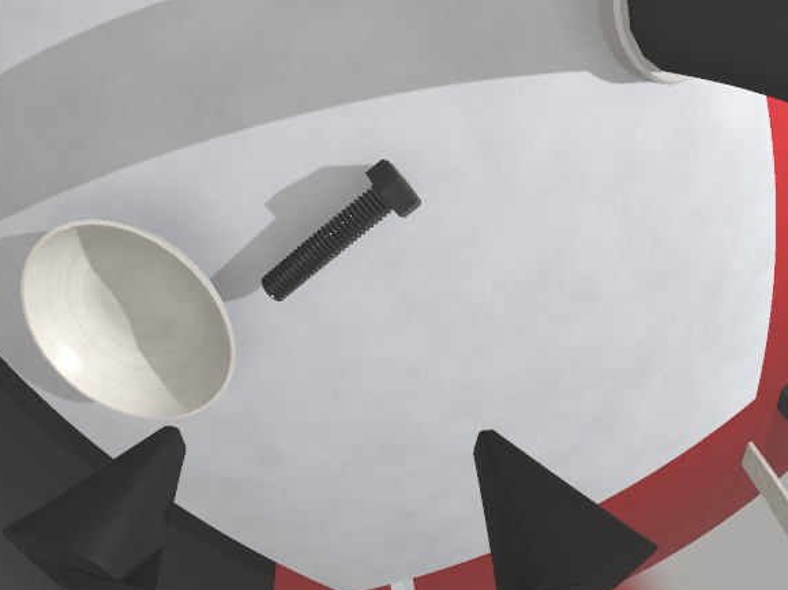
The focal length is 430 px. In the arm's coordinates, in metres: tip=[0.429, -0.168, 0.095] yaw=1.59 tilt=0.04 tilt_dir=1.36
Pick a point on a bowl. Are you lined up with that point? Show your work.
Bowl: pixel (127, 319)
Where the gripper would land: (328, 242)
Gap right in the picture ≈ -0.153 m
Gap up in the picture ≈ -0.067 m
Picture right, in the arm's axes = (cos(yaw), sin(yaw)) = (cos(1.59), sin(1.59)) = (-0.019, 1.000)
Picture up, in the arm's axes = (-sin(yaw), cos(yaw)) = (-1.000, -0.019)
Move = gap right × picture right + gap up × picture up = -0.153 × (-0.019, 1.000) + (-0.067) × (-1.000, -0.019) = (0.070, -0.152) m
Target = tip + move = (0.429, -0.168) + (0.070, -0.152) = (0.499, -0.320) m
Length of the move = √(0.070² + (-0.152)²) = 0.167 m
Lined up (within 0.02 m)? 0.167 ≥ 0.02, so no
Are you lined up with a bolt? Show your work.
Bolt: pixel (344, 229)
Where the gripper would land: (328, 242)
Gap right in the picture ≈ 0.008 m
Gap up in the picture ≈ 0.008 m
Picture right, in the arm's axes = (cos(yaw), sin(yaw)) = (cos(1.59), sin(1.59)) = (-0.019, 1.000)
Picture up, in the arm's axes = (-sin(yaw), cos(yaw)) = (-1.000, -0.019)
Move = gap right × picture right + gap up × picture up = 0.008 × (-0.019, 1.000) + 0.008 × (-1.000, -0.019) = (-0.008, 0.008) m
Target = tip + move = (0.429, -0.168) + (-0.008, 0.008) = (0.421, -0.160) m
Length of the move = √((-0.008)² + 0.008²) = 0.011 m
Lined up (within 0.02 m)? 0.011 < 0.02, so yes
